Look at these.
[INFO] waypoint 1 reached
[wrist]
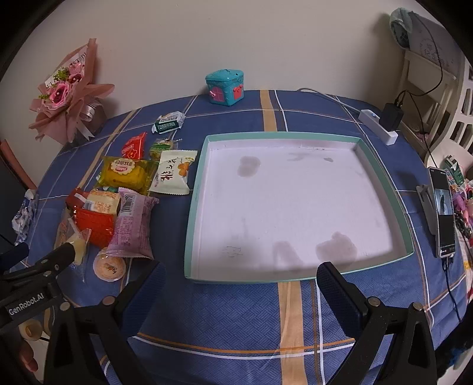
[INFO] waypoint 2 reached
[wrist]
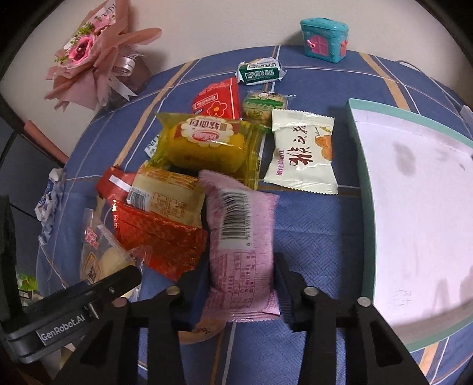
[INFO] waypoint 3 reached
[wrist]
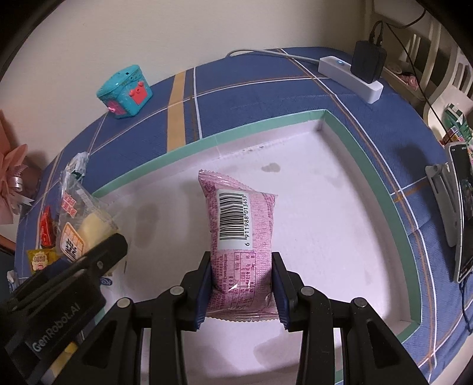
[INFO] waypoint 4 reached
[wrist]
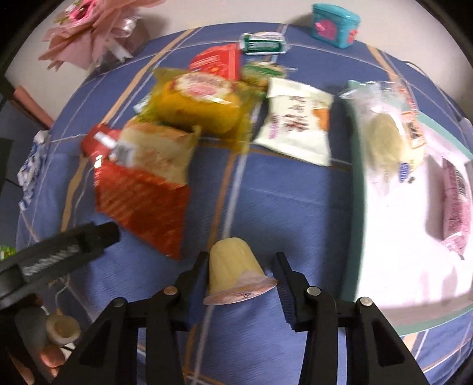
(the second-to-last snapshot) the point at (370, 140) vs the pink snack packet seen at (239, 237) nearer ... the pink snack packet seen at (239, 237)
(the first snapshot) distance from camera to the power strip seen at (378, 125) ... 31 cm
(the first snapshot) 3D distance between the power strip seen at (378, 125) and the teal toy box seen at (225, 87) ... 39 cm
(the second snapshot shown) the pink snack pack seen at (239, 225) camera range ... 11 cm
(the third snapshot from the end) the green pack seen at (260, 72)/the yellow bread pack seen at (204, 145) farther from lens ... the green pack
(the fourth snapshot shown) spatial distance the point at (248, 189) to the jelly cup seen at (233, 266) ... 7 cm
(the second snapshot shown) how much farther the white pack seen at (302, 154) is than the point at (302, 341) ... 4 cm
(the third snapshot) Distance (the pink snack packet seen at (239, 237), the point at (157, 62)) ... 41 cm
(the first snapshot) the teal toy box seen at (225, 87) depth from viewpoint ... 36 cm
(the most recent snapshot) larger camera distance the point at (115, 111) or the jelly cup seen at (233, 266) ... the point at (115, 111)
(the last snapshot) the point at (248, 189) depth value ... 14 cm
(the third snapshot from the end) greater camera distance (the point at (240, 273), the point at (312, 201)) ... the point at (312, 201)
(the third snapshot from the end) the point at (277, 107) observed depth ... 17 cm
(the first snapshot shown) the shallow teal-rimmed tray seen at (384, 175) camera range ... 22 cm
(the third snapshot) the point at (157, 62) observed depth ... 27 cm
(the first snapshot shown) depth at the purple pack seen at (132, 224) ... 19 cm
